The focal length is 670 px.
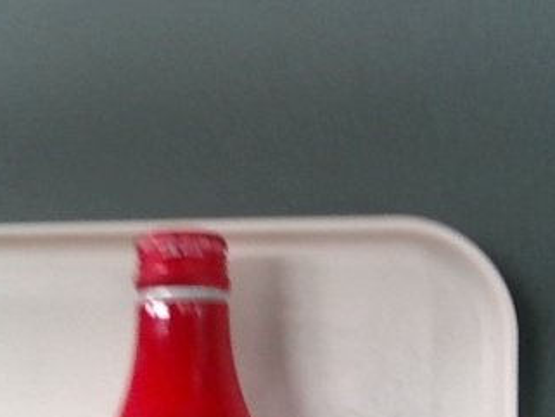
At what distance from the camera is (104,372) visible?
0.239 meters

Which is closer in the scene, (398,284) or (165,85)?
(398,284)

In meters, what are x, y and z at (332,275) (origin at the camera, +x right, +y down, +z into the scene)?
(0.019, 0.023, 0.226)

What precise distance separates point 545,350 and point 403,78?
104 mm

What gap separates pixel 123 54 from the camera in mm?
271

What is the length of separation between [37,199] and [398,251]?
142 mm

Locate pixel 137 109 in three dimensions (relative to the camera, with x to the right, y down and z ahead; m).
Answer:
(-0.054, -0.038, 0.263)

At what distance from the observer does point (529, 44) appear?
0.234 m

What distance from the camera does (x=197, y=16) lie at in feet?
0.878

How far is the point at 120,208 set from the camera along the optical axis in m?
0.253

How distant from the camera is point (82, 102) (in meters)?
0.269

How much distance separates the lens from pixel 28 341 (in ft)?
0.819

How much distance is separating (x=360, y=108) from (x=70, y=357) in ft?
0.461

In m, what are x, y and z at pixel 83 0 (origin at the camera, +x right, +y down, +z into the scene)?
(-0.080, -0.085, 0.282)

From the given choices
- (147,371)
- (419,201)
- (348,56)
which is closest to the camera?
(147,371)

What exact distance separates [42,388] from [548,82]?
21.1cm

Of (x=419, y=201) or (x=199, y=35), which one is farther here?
(x=199, y=35)

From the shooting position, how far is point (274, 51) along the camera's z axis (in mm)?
256

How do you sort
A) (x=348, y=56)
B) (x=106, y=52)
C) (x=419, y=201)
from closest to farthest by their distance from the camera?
(x=419, y=201)
(x=348, y=56)
(x=106, y=52)

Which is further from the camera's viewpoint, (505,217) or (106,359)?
(106,359)

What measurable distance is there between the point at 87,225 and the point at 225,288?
0.262 ft

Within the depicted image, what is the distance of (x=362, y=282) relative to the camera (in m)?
0.223
